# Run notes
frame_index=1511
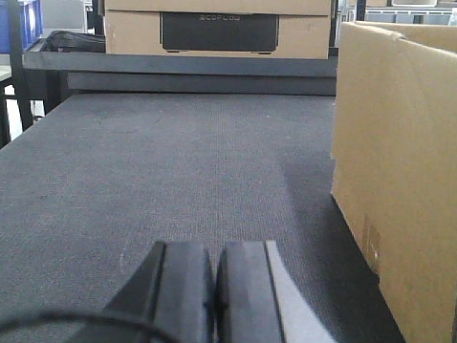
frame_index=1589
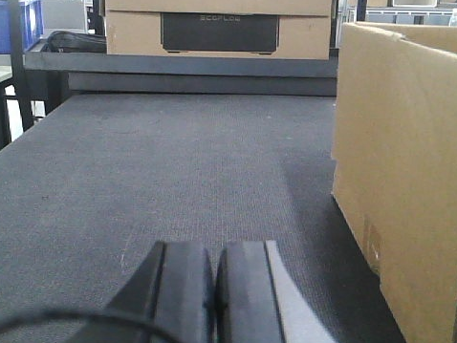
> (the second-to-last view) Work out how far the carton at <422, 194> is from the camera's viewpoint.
288 mm
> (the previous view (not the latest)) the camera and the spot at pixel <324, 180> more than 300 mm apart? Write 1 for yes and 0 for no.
1
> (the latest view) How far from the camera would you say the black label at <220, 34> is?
947 mm
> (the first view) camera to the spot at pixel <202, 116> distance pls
827 mm
